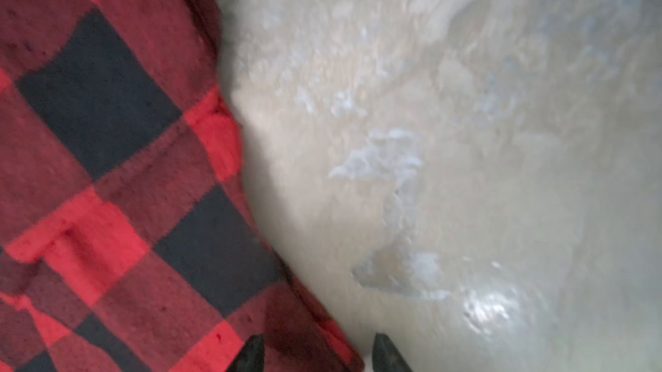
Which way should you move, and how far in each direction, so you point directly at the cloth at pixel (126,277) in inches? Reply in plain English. 3.0 inches to the left and 0.7 inches up in the tool frame.
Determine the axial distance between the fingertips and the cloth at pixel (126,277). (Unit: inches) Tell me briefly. About 0.8 inches, forward only.
